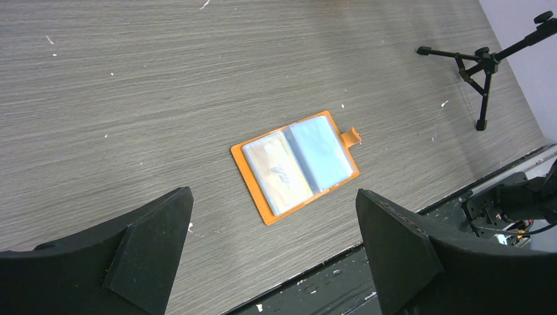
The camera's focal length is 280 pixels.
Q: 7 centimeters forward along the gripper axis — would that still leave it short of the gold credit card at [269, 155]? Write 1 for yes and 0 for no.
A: 1
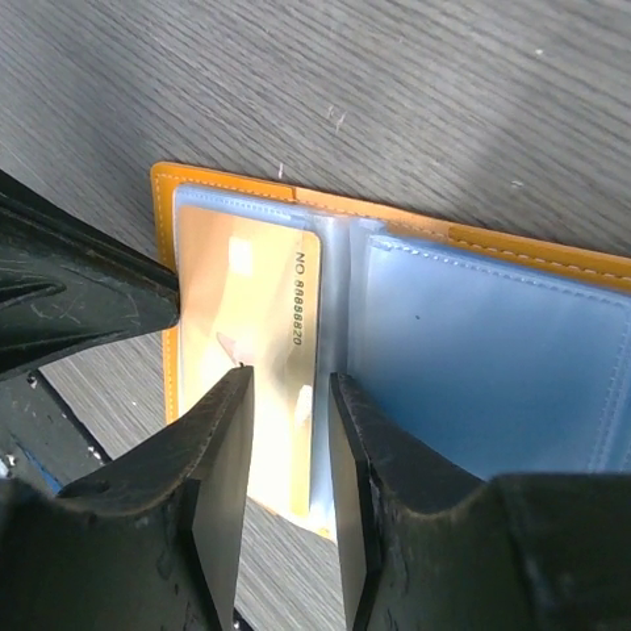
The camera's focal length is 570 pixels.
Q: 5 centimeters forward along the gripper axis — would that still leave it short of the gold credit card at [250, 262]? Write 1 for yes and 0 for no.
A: 0
